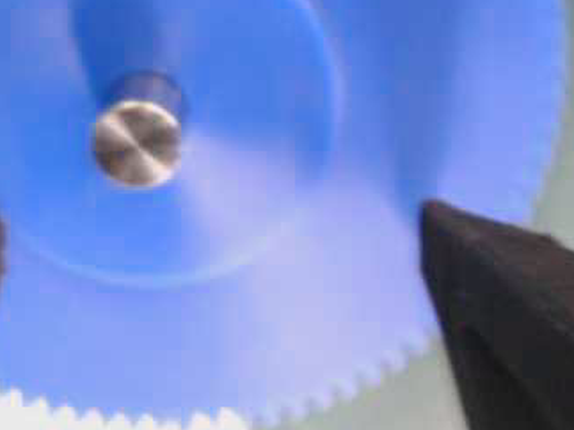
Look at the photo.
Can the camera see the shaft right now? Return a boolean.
True
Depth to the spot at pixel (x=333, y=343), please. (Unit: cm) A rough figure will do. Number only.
18
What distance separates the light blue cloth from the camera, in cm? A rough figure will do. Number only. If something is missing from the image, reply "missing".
missing
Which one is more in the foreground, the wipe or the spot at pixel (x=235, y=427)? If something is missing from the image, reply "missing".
missing
